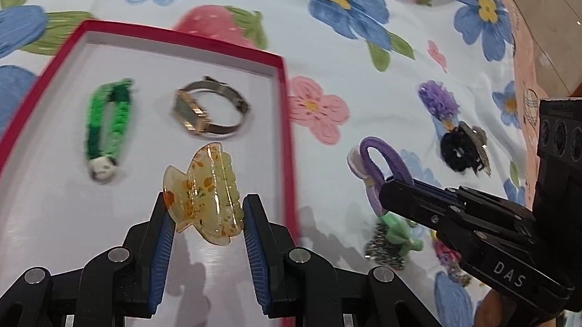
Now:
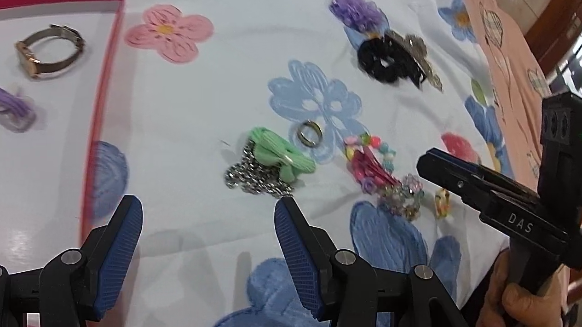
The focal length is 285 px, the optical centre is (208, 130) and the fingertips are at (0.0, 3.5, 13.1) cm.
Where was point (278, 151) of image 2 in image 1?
[406, 235]
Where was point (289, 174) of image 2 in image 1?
[405, 251]
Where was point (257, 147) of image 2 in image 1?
[391, 230]
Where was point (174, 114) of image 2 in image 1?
[331, 195]
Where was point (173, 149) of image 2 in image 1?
[333, 226]
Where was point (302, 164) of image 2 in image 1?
[416, 244]
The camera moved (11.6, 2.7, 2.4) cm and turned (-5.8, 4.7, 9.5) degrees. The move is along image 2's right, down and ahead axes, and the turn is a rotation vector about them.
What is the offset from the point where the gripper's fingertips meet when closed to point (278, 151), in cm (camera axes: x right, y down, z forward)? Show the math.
Match in image 1: (406, 235)
Lens distortion: too large to triangulate
Depth: about 18.6 cm
Right of the camera = (x - centre x) * depth / focal length = (278 - 208) * 18.6 / 285 = 4.6 cm
Down from the camera = (y - centre y) * depth / focal length = (151 - 130) * 18.6 / 285 = 1.4 cm
From the fingertips = (right, down, depth) - fingertips = (4.6, 1.4, 18.6) - (0.0, 3.5, 13.1) = (4.6, -2.1, 5.5) cm
Between the fingers? no
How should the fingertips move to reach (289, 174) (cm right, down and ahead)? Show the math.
Match in image 1: (405, 251)
Lens distortion: too large to triangulate
Depth: about 18.7 cm
Right of the camera: about 5.5 cm
Down from the camera: about 3.0 cm
From the fingertips = (right, down, depth) - fingertips = (5.5, 3.0, 18.7) - (0.0, 3.5, 13.1) = (5.5, -0.5, 5.6) cm
Between the fingers? no
